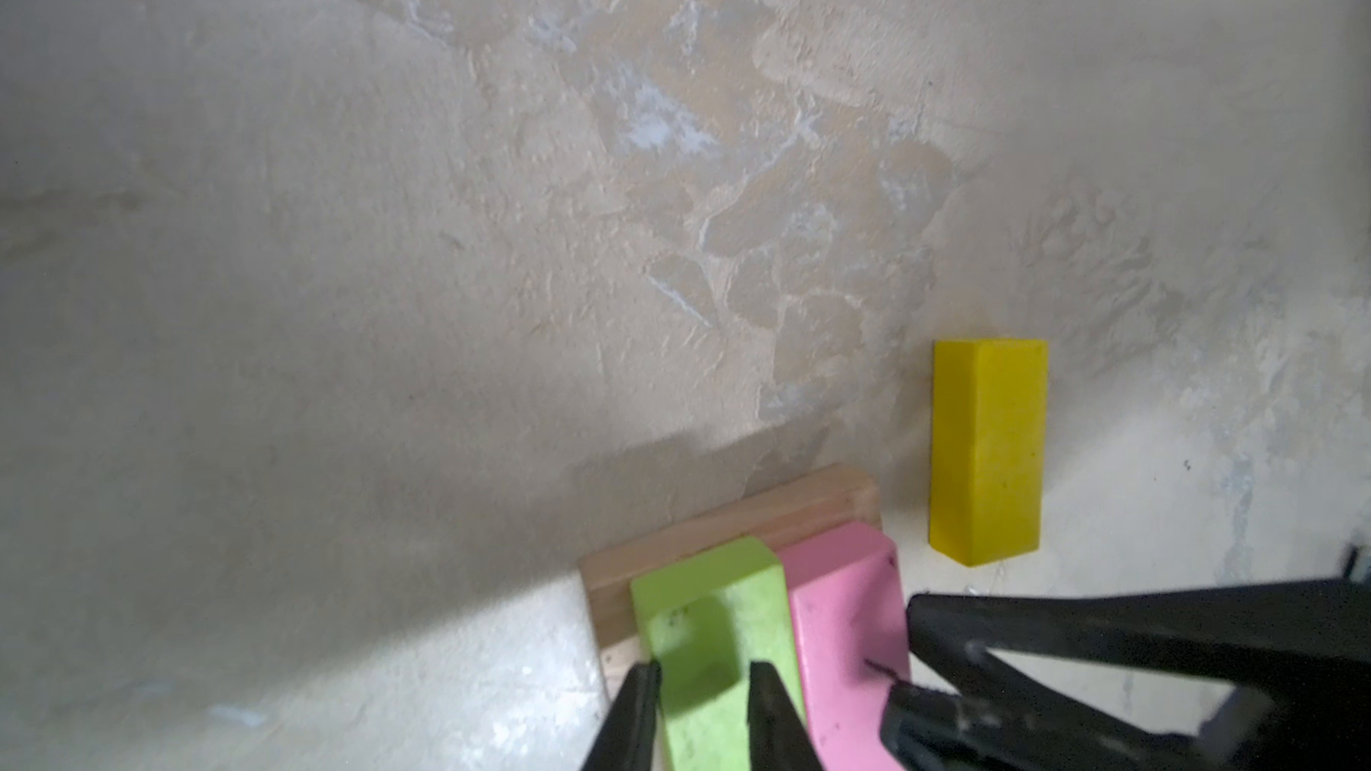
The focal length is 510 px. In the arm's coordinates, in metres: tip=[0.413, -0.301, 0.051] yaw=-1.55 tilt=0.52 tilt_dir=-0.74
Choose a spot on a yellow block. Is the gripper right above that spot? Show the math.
Yellow block: pixel (987, 374)
Going straight down, the gripper lands at: (691, 631)
Offset right in the picture ~ 0.094 m
Offset up in the picture ~ 0.039 m
Picture right, in the arm's axes = (cos(yaw), sin(yaw)) = (cos(-1.55), sin(-1.55)) = (0.021, -1.000)
Picture up, in the arm's axes = (-sin(yaw), cos(yaw)) = (1.000, 0.021)
Move = offset right * picture right + offset up * picture up = 0.094 * (0.021, -1.000) + 0.039 * (1.000, 0.021) = (0.041, -0.093) m
New position = tip + move = (0.413, -0.301) + (0.041, -0.093) = (0.454, -0.394) m
Distance to move = sqrt(0.041**2 + (-0.093)**2) = 0.102 m
Lined up (within 0.02 m)? 0.102 >= 0.02, so no
